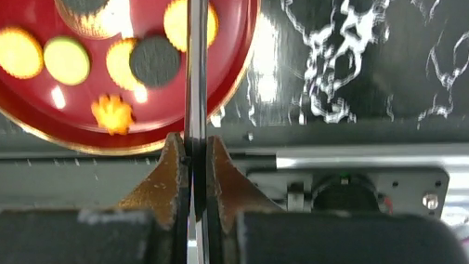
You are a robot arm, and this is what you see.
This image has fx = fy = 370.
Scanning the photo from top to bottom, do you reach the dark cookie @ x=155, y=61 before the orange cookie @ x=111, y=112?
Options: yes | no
yes
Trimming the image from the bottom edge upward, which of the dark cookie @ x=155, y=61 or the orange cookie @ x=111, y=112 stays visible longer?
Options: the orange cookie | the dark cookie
the dark cookie
